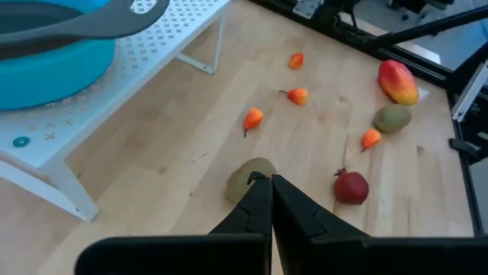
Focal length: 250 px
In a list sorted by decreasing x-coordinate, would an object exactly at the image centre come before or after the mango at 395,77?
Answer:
After.
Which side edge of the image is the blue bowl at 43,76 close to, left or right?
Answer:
Left.
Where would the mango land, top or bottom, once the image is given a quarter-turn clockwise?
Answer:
Bottom.
